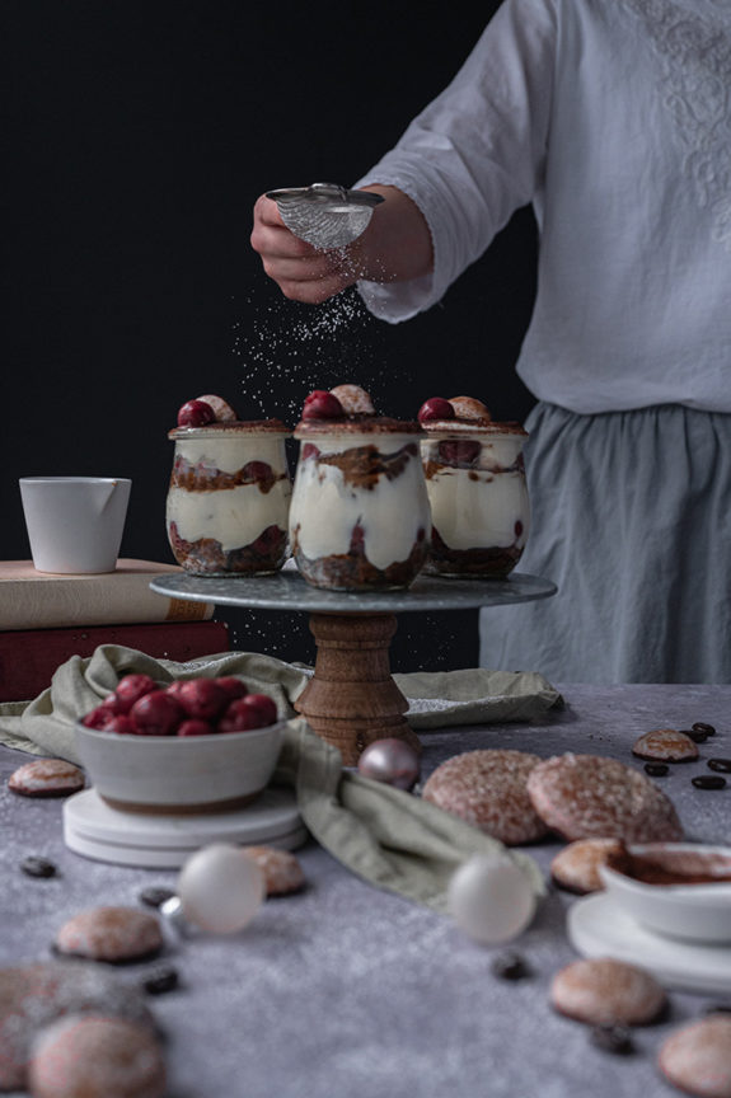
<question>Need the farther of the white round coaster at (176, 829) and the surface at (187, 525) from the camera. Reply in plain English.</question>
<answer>Between the white round coaster at (176, 829) and the surface at (187, 525), the one lying at greater depth is the surface at (187, 525).</answer>
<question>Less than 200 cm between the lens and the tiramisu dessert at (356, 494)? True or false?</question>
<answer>True.</answer>
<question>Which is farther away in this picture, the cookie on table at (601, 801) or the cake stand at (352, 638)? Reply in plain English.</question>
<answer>Comparing how far the cookie on table at (601, 801) and the cake stand at (352, 638) are from the camera, the farther is the cake stand.</answer>
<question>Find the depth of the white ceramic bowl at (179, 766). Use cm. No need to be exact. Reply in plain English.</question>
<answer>Measured from the camera, the white ceramic bowl at (179, 766) is 105 cm away.</answer>
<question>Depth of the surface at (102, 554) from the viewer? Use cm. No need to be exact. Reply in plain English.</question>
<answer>Measured from the camera, the surface at (102, 554) is 157 cm away.</answer>
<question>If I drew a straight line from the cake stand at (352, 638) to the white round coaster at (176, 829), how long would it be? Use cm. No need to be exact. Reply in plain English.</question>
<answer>distance from the cake stand at (352, 638) to the white round coaster at (176, 829) is roughly 27 cm</answer>
